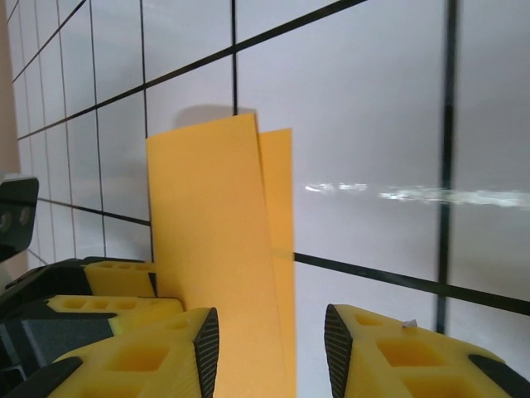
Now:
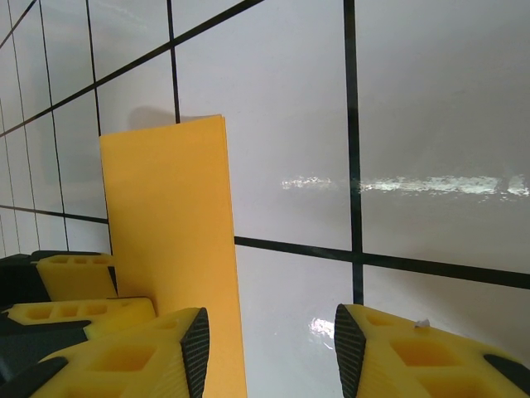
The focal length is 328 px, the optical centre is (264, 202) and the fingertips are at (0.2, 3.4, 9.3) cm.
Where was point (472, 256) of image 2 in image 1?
out of view
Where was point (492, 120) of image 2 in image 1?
out of view
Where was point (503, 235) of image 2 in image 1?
out of view
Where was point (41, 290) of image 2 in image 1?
[85, 287]
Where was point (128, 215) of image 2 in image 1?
[171, 218]
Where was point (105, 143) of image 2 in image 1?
[152, 145]
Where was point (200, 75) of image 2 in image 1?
[265, 80]
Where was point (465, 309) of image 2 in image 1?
out of view
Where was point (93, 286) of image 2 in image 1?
[133, 288]
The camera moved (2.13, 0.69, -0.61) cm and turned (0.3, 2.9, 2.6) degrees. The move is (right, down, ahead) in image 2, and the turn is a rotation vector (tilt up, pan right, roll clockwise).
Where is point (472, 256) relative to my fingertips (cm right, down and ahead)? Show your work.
Same point in image 1: out of view, so can't triangulate
Depth by eye ≈ 9.0 cm
Right of the camera = (x − centre x) × depth ÷ focal length = (472 − 264) × 9.0 ÷ 328 = 5.7 cm
Down from the camera = (y − centre y) × depth ÷ focal length = (256 − 202) × 9.0 ÷ 328 = 1.5 cm
From the fingertips = (right, down, depth) − fingertips = (5.7, 1.5, 9.0) − (0.2, 3.4, 9.3) = (5.5, -1.9, -0.3) cm
Between the fingers? no
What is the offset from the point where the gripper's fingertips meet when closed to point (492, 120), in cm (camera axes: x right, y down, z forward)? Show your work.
Same point in image 1: out of view, so can't triangulate
Depth by eye ≈ 8.3 cm
Right of the camera = (x − centre x) × depth ÷ focal length = (492 − 264) × 8.3 ÷ 328 = 5.8 cm
Down from the camera = (y − centre y) × depth ÷ focal length = (120 − 202) × 8.3 ÷ 328 = -2.1 cm
From the fingertips = (right, down, depth) − fingertips = (5.8, -2.1, 8.3) − (0.2, 3.4, 9.3) = (5.6, -5.5, -1.0) cm
Between the fingers? no
